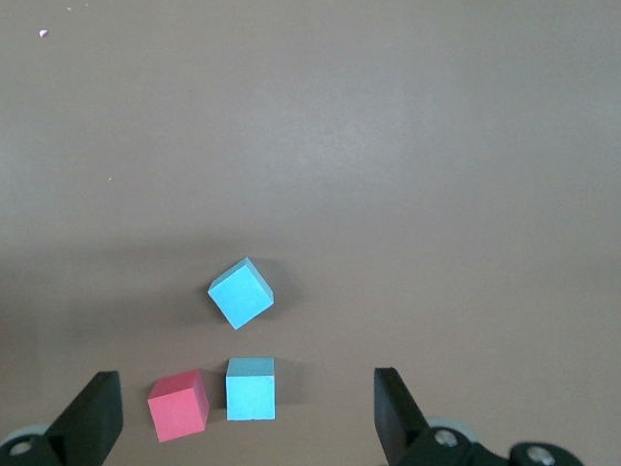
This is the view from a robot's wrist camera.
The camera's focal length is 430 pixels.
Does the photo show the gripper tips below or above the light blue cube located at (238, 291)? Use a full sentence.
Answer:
In the photo, the gripper tips are below the light blue cube located at (238, 291).
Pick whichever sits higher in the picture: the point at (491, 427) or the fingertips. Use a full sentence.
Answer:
The fingertips are higher in the picture.
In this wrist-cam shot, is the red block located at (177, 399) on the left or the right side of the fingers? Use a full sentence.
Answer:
To grasp the red block located at (177, 399), the jaws have to slide left.
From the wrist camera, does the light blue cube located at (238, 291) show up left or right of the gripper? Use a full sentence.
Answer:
The light blue cube located at (238, 291) is positioned to the gripper's left.
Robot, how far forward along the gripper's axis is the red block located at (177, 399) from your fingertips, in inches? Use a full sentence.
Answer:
Along the gripper's pointing direction, the red block located at (177, 399) lies ahead of the fingertips by 14.1 in.
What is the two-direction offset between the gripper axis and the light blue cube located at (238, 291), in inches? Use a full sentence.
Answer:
The gripper should go 1.3 in to the left and 2.9 in down.
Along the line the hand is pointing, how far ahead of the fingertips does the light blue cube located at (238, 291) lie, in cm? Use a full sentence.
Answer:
Projected onto the approach axis, the distance from the fingertips to the light blue cube located at (238, 291) comes to 36.3 cm.
